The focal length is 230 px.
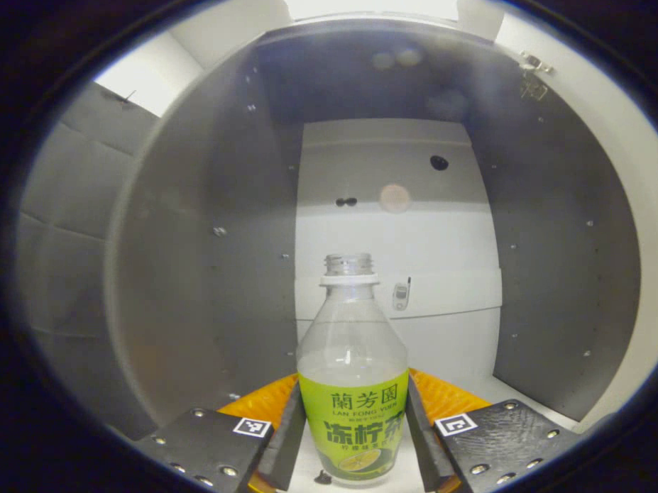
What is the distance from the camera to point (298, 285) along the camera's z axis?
0.348 meters

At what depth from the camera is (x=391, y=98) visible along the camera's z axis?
1.041ft

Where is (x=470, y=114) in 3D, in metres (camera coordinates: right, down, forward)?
(0.274, -0.307, 0.316)

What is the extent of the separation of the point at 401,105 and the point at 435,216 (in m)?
0.256

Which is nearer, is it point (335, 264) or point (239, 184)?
point (335, 264)

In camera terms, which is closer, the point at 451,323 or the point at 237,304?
the point at 237,304

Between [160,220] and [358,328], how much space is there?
0.441ft

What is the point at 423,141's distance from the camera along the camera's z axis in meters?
0.369

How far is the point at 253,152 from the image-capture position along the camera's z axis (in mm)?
228

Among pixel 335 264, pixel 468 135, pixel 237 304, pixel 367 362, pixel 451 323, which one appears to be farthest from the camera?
pixel 468 135

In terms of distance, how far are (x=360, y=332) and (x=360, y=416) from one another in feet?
0.167

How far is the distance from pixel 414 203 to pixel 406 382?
31.4cm

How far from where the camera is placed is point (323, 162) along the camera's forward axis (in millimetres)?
391

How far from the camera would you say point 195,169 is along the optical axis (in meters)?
0.140

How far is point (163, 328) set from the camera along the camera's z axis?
10.3 centimetres

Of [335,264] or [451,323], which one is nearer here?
[335,264]

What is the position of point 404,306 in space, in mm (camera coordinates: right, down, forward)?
(112, 102, 313)

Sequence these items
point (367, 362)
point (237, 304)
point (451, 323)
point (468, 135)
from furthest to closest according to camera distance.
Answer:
point (468, 135) → point (451, 323) → point (237, 304) → point (367, 362)

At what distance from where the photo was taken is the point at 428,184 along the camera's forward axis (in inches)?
13.73

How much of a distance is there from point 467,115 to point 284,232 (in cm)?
44.5

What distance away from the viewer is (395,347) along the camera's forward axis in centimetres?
10.0

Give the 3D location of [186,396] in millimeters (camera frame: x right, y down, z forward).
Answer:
(-101, 112, 97)

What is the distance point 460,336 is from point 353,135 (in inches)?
17.77
